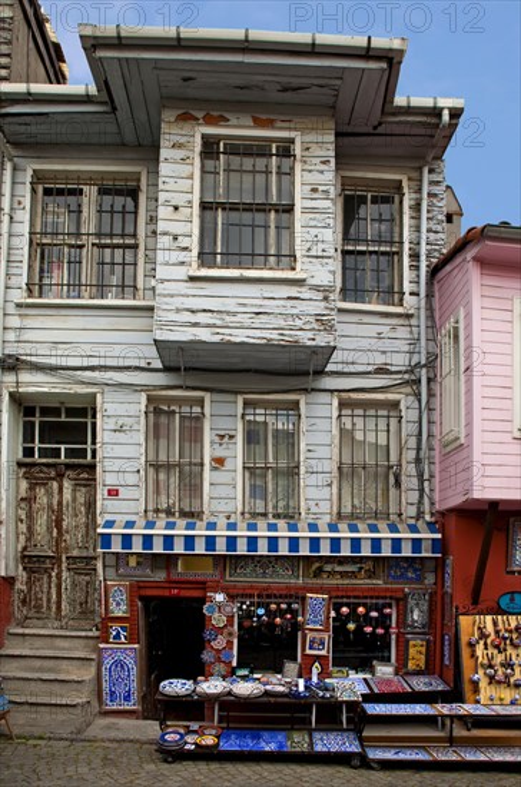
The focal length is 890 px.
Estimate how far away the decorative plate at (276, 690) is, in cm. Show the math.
Opposite edges: (264, 690), (289, 690)
Actual size: about 29.4 cm
Size in pixels = 289 - 264 = 25 px
Depth = focal length * actual size / size in pixels = 890 * 29.4 / 25 = 1046.6 cm
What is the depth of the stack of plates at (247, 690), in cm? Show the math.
Opposite edges: (230, 689), (264, 691)
Actual size: about 40.3 cm
Size in pixels = sqrt((264 - 230)^2 + (691 - 689)^2) = 34 px
Depth = focal length * actual size / size in pixels = 890 * 40.3 / 34 = 1054.9 cm
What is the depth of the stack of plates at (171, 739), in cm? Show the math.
Opposite edges: (158, 739), (185, 739)
Actual size: about 30.0 cm
Size in pixels = 185 - 158 = 27 px
Depth = focal length * actual size / size in pixels = 890 * 30.0 / 27 = 988.9 cm
